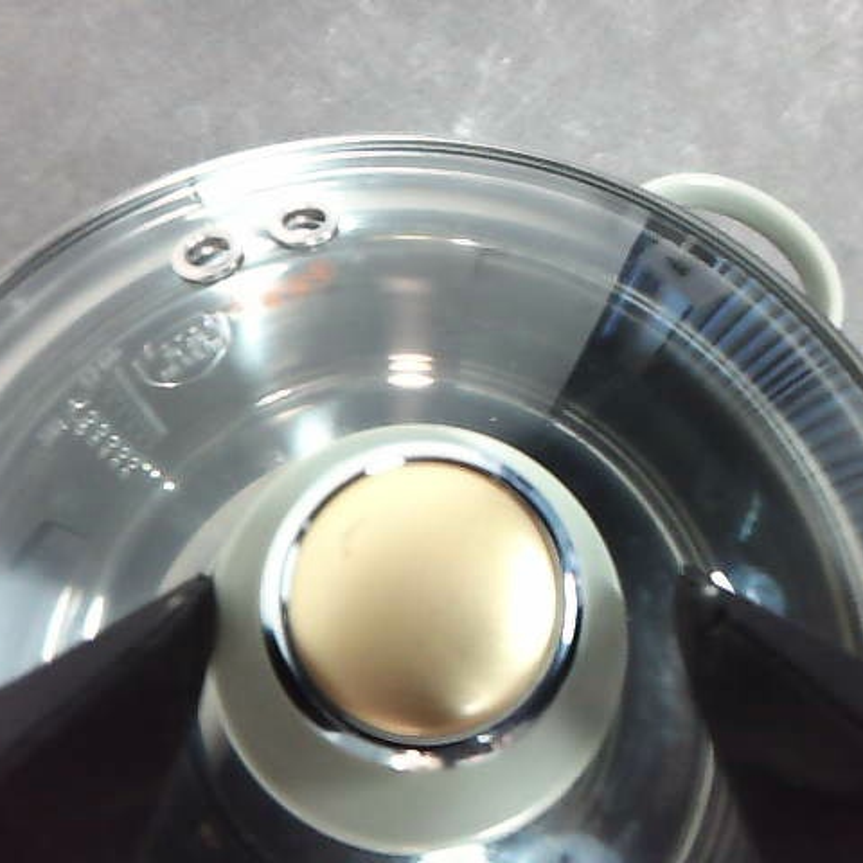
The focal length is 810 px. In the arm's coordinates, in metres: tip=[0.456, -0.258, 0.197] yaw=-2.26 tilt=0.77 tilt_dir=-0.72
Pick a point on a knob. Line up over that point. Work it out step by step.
Knob: at (427, 603)
Where the gripper would land: (444, 597)
Gap right in the picture ~ -0.003 m
Gap up in the picture ~ -0.005 m
Picture right, in the arm's axes = (cos(yaw), sin(yaw)) = (cos(-2.26), sin(-2.26)) = (-0.636, -0.772)
Picture up, in the arm's axes = (-sin(yaw), cos(yaw)) = (0.772, -0.636)
Move = gap right * picture right + gap up * picture up = -0.003 * (-0.636, -0.772) + (-0.005) * (0.772, -0.636) = (-0.002, 0.005) m
Target = tip + move = (0.456, -0.258) + (-0.002, 0.005) = (0.454, -0.253) m
Length of the move = sqrt((-0.002)**2 + 0.005**2) = 0.005 m
Already lined up (within 0.02 m)? 0.005 < 0.02, so yes
